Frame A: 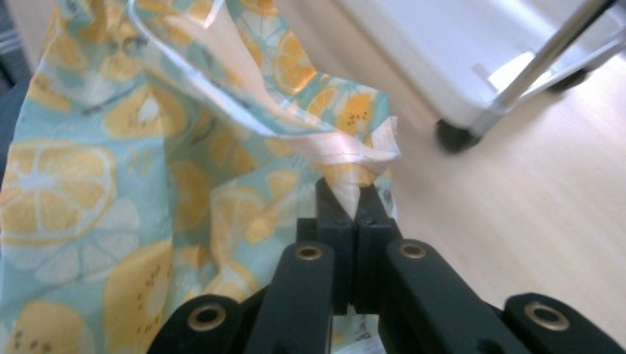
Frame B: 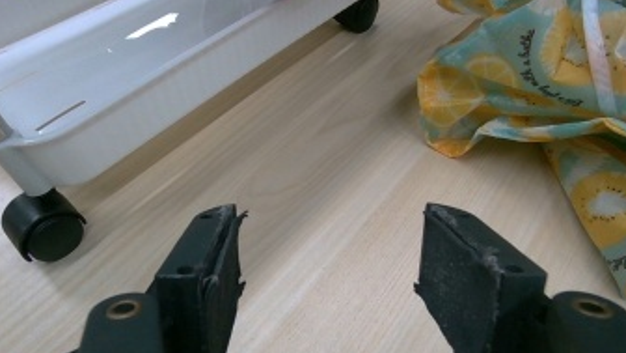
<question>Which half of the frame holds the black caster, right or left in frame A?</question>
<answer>Right.</answer>
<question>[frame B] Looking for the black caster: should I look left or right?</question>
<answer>Left.</answer>
